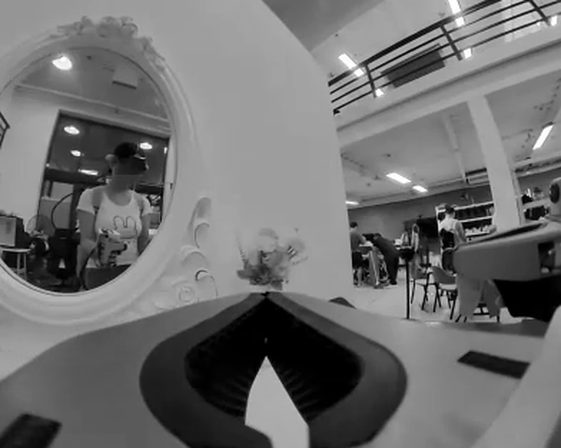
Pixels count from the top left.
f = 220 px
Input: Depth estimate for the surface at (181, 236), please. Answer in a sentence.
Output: The distance between the lens and the surface at (181, 236) is 1.5 ft.
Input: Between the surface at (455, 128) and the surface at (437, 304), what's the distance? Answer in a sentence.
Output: As the crow flies, the surface at (455, 128) to the surface at (437, 304) is 10.2 ft.
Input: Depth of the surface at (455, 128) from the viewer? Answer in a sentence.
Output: The distance from the camera to the surface at (455, 128) comes out to 9.9 ft.
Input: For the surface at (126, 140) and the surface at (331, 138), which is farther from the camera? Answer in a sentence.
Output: Of the surface at (126, 140) and the surface at (331, 138), the more remote from the camera is the surface at (331, 138).
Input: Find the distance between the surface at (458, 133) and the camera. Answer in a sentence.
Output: The surface at (458, 133) sits 10.4 ft from the camera.
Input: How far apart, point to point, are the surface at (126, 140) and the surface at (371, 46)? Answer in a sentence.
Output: The surface at (371, 46) lies at a distance from the surface at (126, 140) of about 17.5 ft.
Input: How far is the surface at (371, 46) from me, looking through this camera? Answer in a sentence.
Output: From the viewpoint of this photo, the surface at (371, 46) is 11.7 ft away.
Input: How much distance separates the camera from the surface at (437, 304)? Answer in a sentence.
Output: The camera is separated from the surface at (437, 304) by 11.3 ft.
